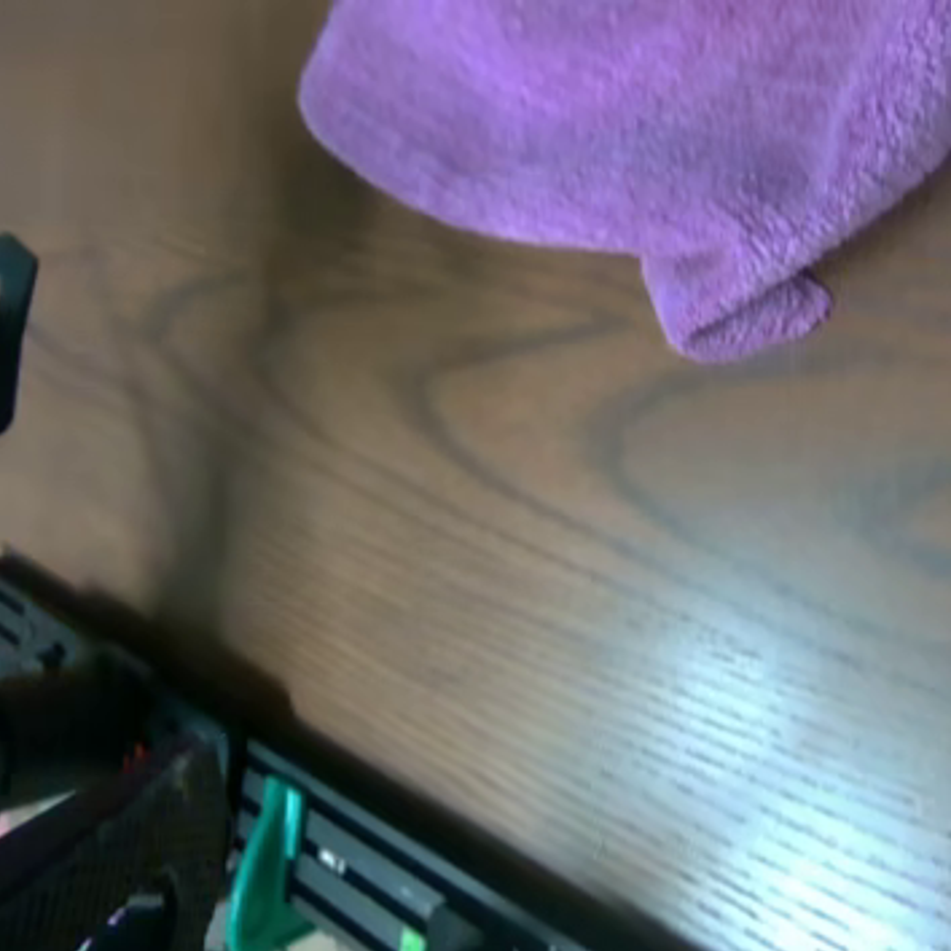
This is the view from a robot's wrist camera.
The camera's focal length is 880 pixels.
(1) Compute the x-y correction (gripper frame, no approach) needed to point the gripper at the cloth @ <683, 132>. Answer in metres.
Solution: 0.031 m right / 0.057 m up
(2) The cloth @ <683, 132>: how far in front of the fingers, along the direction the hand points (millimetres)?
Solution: 226 mm
